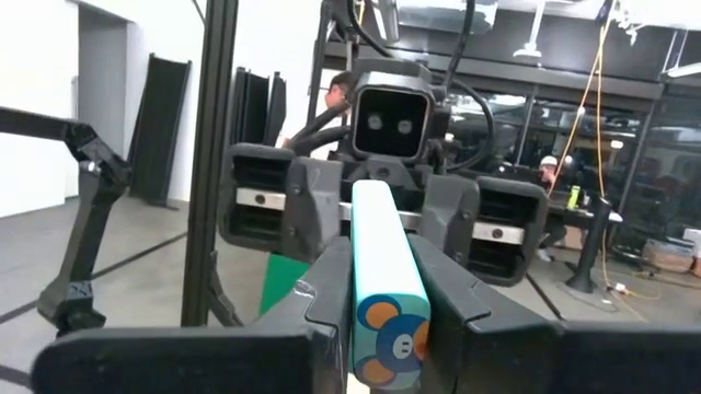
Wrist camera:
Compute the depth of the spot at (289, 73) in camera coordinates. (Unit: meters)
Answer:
4.05
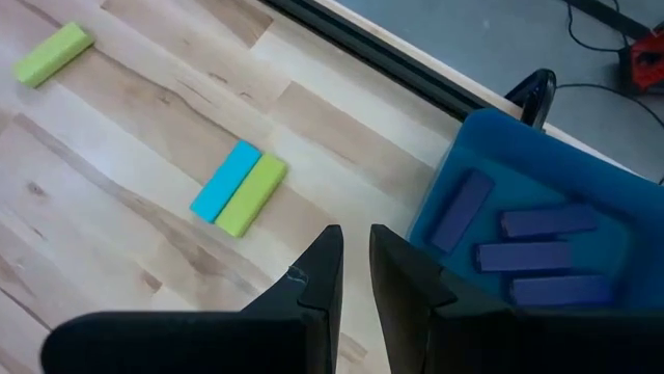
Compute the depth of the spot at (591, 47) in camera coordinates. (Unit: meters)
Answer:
1.22
